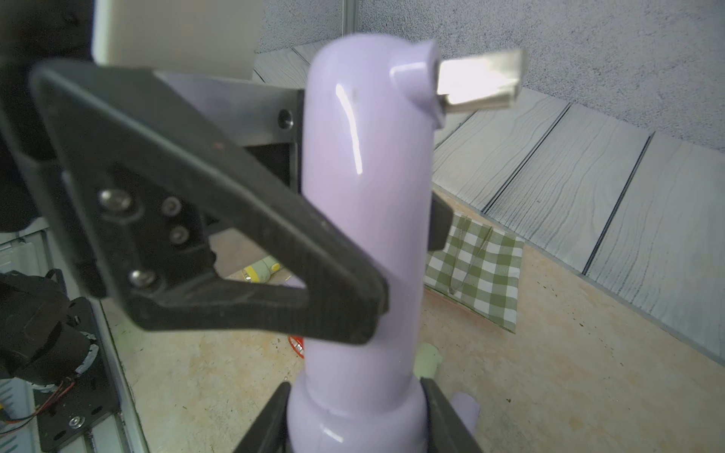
true distance the point at x=495, y=16 to the plug at x=478, y=78 = 58 centimeters
depth of the plug at x=478, y=78 = 5 centimeters
the point at x=624, y=73 / the point at x=453, y=263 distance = 37 centimeters
sensor-to-point at x=624, y=73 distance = 39 centimeters
the point at x=256, y=92 camera range = 9 centimeters
